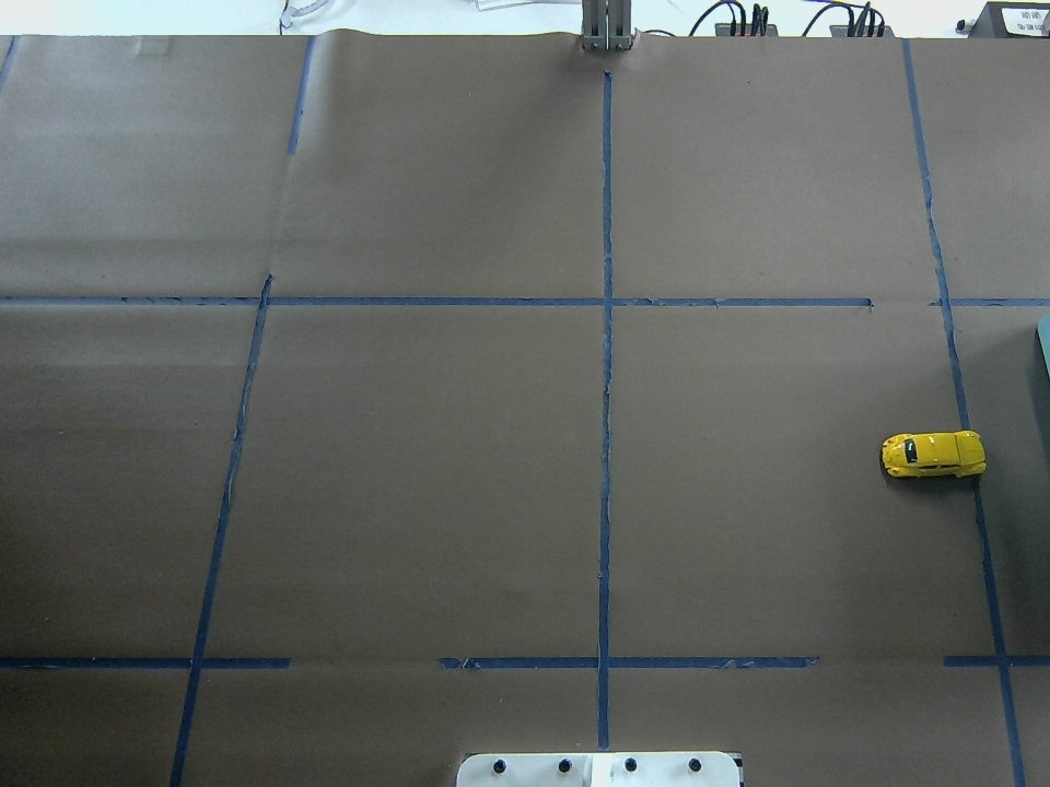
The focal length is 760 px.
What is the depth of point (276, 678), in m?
0.75
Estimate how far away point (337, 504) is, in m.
0.81
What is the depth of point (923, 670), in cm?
75.8
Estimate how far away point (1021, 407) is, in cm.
85.6
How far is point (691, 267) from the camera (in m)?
0.92
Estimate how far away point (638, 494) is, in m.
0.82
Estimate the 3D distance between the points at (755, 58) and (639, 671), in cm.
79.4
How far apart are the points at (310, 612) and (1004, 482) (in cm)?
73.8
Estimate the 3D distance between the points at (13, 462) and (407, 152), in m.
0.56
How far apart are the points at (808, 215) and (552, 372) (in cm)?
37.1
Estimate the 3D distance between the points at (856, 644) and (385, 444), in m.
0.53
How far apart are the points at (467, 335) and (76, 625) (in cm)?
48.7
